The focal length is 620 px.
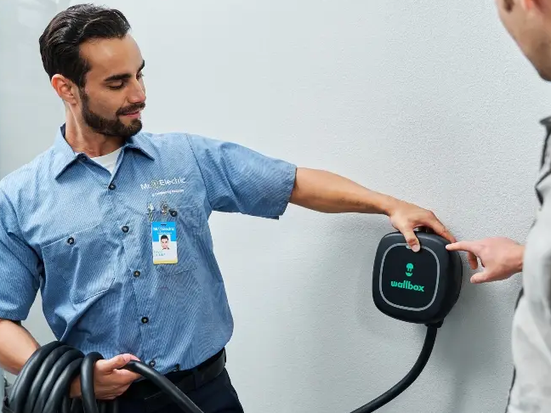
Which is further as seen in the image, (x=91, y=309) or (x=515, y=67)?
(x=91, y=309)

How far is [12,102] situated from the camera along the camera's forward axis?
2100mm

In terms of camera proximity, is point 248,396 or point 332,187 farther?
point 248,396

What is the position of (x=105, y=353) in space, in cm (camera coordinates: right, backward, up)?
(-34, -126, -30)

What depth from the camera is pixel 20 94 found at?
211 centimetres

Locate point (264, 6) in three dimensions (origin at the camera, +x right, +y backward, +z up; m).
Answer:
(-0.02, -1.37, 0.44)

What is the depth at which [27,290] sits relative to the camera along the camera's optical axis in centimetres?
129

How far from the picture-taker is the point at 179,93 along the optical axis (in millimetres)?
1644

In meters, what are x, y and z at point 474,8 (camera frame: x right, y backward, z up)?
(0.33, -1.02, 0.33)

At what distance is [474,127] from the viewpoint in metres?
1.04

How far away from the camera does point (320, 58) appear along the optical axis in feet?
4.13

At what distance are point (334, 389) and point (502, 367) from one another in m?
0.40

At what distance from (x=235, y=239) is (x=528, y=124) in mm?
778

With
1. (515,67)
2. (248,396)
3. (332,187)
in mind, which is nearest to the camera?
(515,67)

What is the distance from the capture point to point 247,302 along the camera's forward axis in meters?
1.51

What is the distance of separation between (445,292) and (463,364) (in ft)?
0.53

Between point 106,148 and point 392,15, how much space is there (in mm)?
665

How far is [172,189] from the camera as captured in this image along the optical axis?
1303 mm

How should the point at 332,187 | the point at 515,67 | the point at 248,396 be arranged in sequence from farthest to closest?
the point at 248,396, the point at 332,187, the point at 515,67

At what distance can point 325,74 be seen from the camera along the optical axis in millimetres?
1251

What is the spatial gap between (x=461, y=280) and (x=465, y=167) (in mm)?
195

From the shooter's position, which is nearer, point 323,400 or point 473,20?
point 473,20

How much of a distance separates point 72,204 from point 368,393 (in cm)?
71
